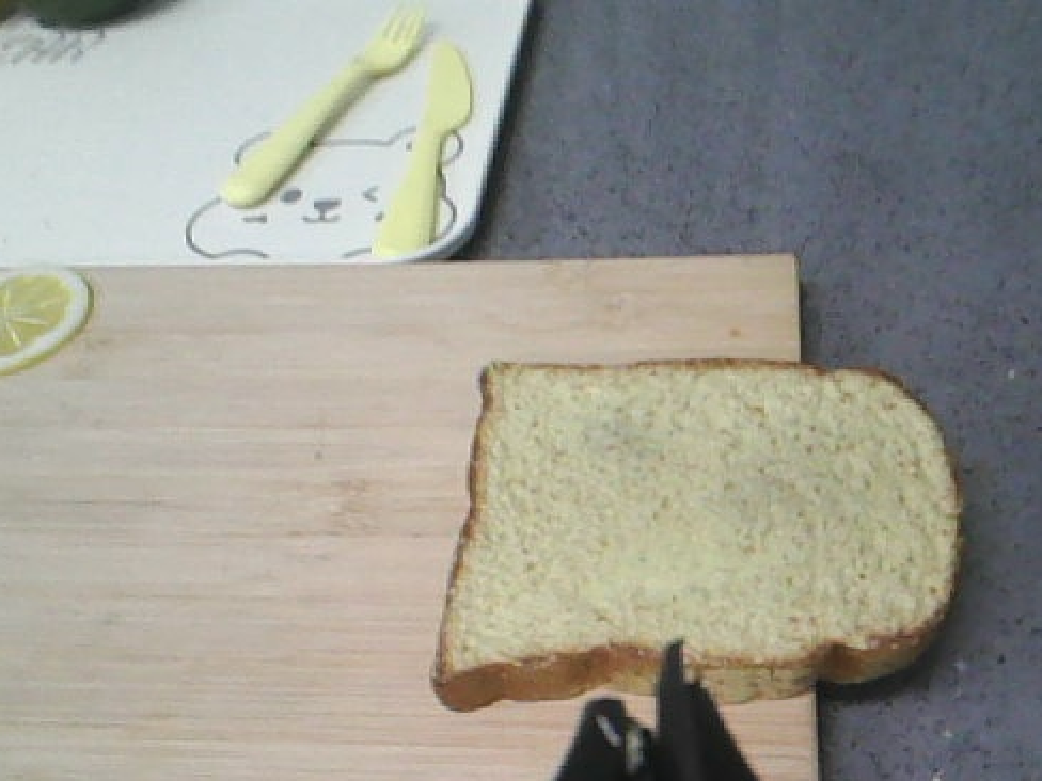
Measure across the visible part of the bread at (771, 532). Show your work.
True size ≈ 13.7 cm
Edges: (462, 536), (957, 530)
Size in the image = √((957 - 462)² + (536 - 530)²) = 495 px
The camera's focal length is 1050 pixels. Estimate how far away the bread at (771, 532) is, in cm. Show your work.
Depth = focal length · true size / size in the image = 1050 · 13.7 / 495 = 29.1 cm
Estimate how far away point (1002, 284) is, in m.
0.392
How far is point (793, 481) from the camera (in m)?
0.300
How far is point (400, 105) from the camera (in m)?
0.494
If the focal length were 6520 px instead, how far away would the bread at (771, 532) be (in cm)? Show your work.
Depth = focal length · true size / size in the image = 6520 · 13.7 / 495 = 180.5 cm
